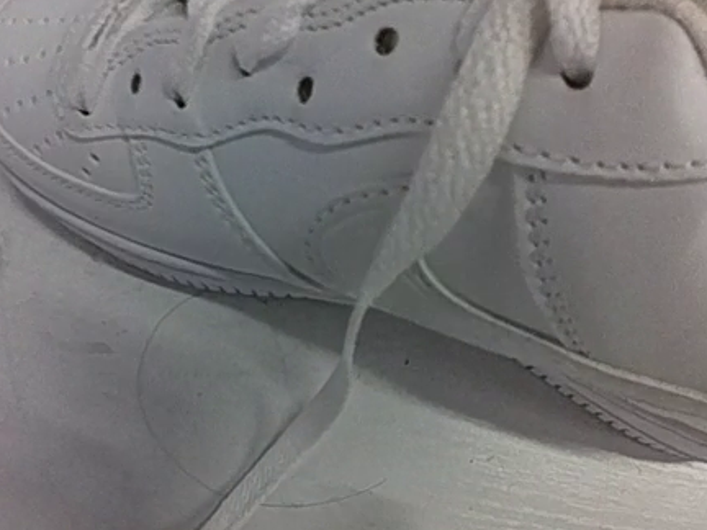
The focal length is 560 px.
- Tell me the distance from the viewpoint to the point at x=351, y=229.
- ~3.5 in
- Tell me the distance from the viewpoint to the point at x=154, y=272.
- ~6.1 in
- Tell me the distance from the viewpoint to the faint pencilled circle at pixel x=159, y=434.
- ~6.0 in
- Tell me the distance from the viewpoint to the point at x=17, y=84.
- ~4.7 in
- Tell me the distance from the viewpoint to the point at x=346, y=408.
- ~6.0 in
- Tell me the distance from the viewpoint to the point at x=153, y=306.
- ~6.4 in
